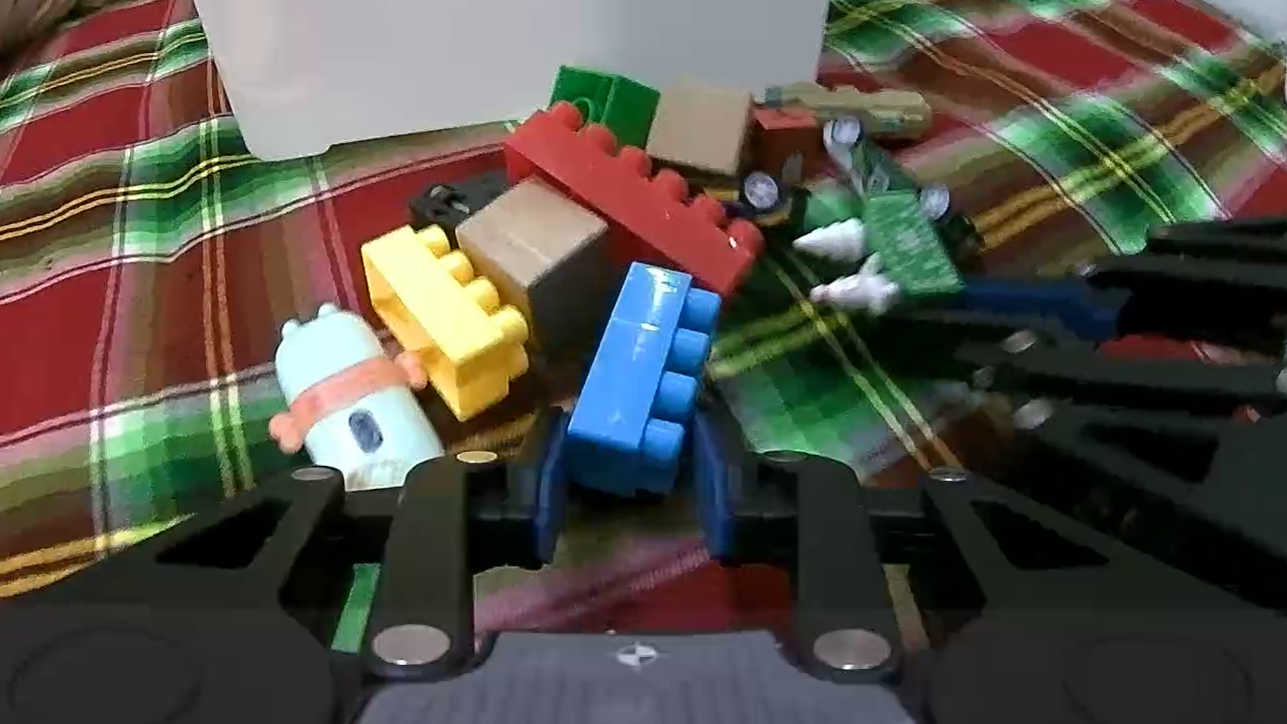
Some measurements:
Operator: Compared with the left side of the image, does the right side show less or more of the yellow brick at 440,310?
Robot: less
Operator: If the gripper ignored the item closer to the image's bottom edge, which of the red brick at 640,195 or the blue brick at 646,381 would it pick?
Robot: the red brick
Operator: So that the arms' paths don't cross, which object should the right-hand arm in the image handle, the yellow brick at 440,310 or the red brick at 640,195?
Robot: the red brick
